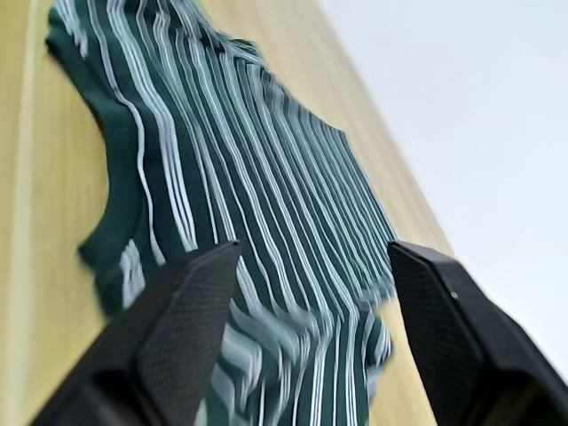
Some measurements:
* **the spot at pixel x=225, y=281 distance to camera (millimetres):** 90
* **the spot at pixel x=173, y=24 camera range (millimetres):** 253
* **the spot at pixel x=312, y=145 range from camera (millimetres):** 371
